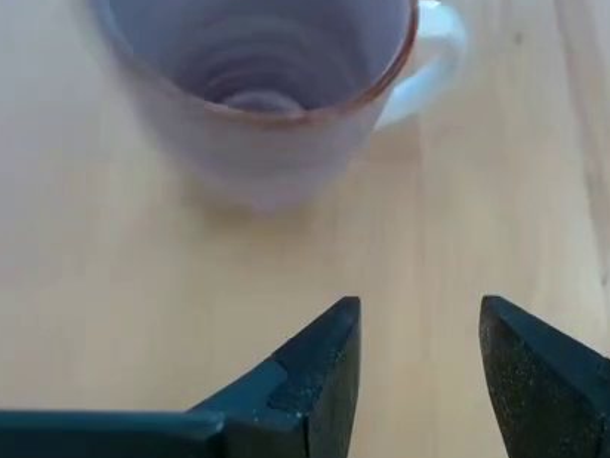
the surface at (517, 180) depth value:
9.3 inches
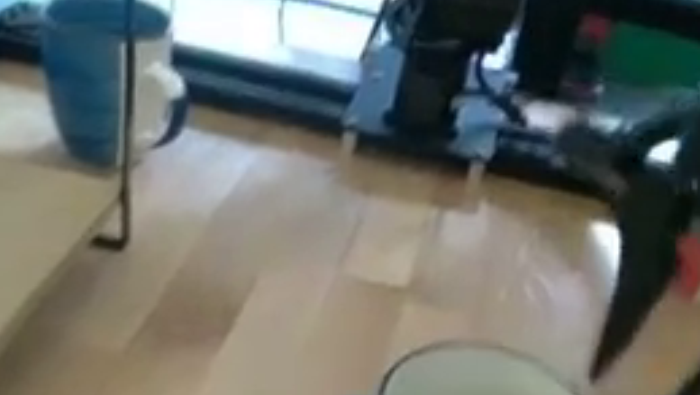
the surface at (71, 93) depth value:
24.3 inches
